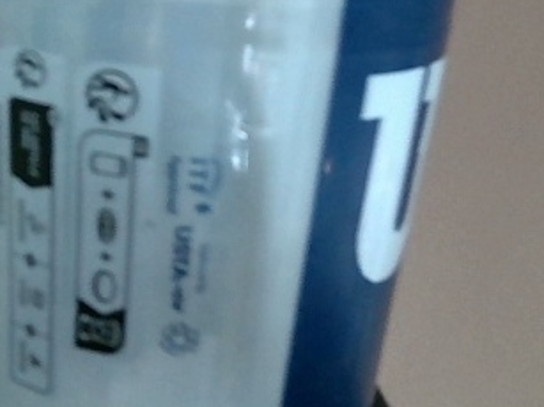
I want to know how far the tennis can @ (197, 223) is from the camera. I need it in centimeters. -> 8.6 cm
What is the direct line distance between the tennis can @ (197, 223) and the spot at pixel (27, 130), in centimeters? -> 2.4 cm
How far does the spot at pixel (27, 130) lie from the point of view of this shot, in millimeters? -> 82 mm
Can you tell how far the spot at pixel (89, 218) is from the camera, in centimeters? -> 8.5 cm
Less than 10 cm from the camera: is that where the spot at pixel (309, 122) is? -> Yes
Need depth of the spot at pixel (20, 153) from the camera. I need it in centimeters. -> 8.3 cm
